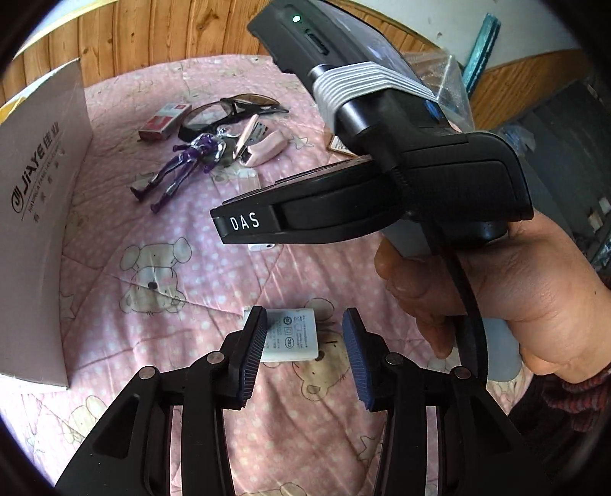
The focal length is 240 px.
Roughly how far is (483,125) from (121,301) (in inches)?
68.97

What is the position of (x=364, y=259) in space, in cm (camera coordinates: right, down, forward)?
(5.1, 0.5, 19.1)

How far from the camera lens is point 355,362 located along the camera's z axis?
0.09 metres

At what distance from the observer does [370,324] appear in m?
0.16

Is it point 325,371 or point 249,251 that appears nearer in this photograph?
point 325,371

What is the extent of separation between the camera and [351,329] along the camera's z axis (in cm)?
10.1

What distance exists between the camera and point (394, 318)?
169mm

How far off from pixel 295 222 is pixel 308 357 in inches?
3.38

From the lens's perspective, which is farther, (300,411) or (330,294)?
(330,294)

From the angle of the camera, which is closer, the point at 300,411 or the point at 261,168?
the point at 300,411

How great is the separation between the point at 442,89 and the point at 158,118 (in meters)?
0.96

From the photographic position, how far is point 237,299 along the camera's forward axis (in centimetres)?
14.9

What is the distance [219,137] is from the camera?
0.647 ft

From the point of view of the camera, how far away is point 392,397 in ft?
0.20

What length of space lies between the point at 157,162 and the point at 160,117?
0.07 metres

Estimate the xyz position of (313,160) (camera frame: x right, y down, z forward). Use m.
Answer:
(0.012, -0.100, 0.241)

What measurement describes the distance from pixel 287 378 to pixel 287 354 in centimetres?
2.2

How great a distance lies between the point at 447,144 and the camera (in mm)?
46

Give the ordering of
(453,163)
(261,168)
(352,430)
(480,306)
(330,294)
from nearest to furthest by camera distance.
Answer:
(453,163) < (480,306) < (352,430) < (330,294) < (261,168)

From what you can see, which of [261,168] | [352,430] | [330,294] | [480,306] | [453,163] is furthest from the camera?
[261,168]

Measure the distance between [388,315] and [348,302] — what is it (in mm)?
35

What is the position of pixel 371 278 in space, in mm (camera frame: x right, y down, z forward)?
(55, 21, 183)

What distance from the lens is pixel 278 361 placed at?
0.443ft
